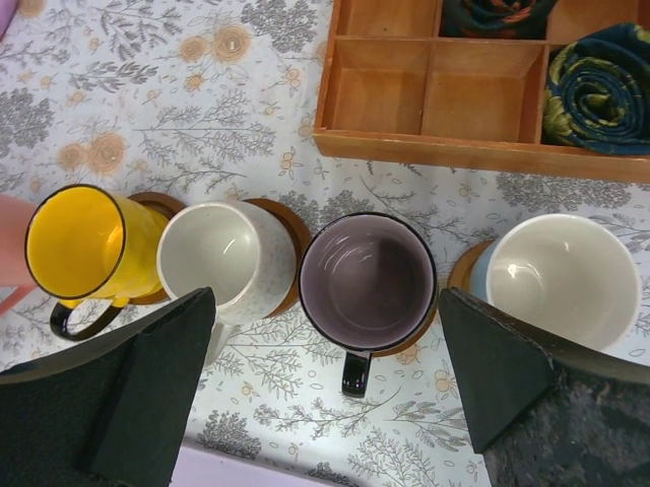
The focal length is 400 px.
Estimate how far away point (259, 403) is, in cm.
34.9
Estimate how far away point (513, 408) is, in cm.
9.1
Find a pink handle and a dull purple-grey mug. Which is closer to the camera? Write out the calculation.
Pink handle: at (21, 291), depth ≈ 38.5 cm
Dull purple-grey mug: at (367, 283), depth ≈ 33.6 cm
Depths: 33.6 < 38.5
Closer: dull purple-grey mug
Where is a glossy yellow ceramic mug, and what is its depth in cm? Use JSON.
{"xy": [91, 242], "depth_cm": 35.2}
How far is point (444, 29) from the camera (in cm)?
32.1
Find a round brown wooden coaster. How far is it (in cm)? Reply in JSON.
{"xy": [299, 232], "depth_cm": 35.2}
